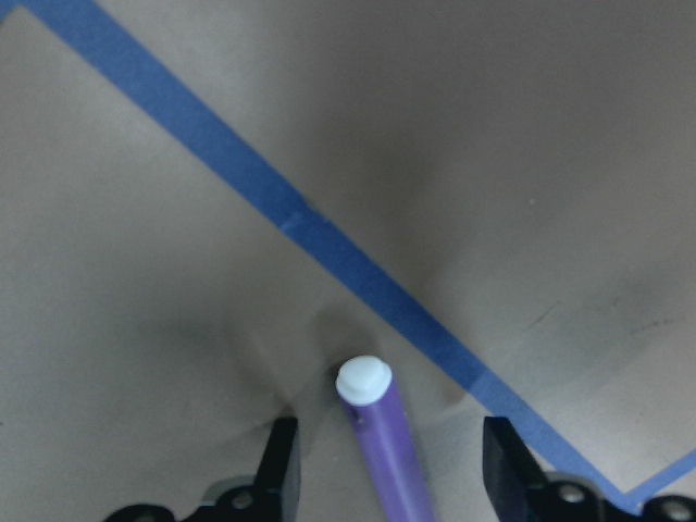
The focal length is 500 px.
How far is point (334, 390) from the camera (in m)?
0.15
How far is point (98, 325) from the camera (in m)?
0.13
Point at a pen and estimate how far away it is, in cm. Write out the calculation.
Location: (382, 436)
Edges: (362, 452), (410, 433)
Size in pixels = √((410 − 362)² + (452 − 433)²) = 52 px
Physical size ≈ 1.4 cm
Depth = focal length × physical size ÷ size in pixels = 500 × 1.4 ÷ 52 = 13.5 cm
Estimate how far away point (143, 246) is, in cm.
11.8
